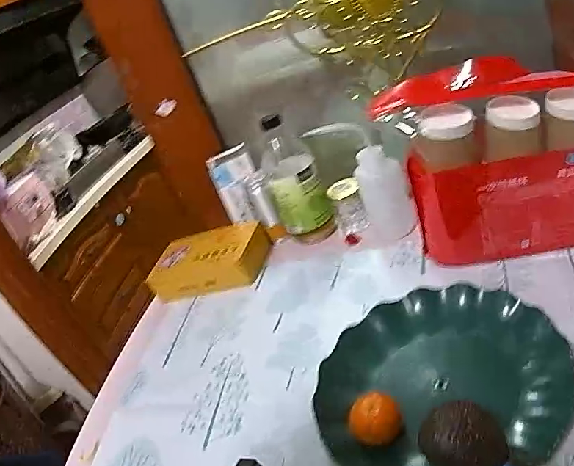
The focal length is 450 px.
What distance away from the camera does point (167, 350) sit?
594mm

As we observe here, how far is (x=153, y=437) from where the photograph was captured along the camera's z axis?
46.9 cm

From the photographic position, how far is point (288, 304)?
56.7 cm

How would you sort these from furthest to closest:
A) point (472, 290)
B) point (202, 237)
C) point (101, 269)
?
point (101, 269) > point (202, 237) > point (472, 290)

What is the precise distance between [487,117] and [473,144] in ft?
0.107

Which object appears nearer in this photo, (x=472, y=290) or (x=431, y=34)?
(x=472, y=290)

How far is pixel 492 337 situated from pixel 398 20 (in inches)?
17.17

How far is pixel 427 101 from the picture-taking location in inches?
16.15

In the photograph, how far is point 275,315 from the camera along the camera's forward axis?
0.561m

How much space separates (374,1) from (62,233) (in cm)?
119.6

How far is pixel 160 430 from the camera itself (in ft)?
1.557

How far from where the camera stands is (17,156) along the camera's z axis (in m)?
1.563

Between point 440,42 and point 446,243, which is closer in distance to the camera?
point 446,243

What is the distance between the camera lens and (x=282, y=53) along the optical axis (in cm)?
64.3

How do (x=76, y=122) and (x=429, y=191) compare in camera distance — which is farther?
(x=76, y=122)

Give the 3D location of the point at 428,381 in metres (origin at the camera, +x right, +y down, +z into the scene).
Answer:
(0.129, 0.135, 0.380)

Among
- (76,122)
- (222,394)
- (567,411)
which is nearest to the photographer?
(567,411)

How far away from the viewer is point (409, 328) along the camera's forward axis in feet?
1.438

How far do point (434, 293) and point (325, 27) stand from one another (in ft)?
1.340

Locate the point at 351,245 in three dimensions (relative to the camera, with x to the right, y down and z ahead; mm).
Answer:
(89, 17, 626)

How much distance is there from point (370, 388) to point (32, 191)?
1.362 meters

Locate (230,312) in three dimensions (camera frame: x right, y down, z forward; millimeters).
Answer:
(-79, 105, 606)

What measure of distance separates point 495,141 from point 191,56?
481mm
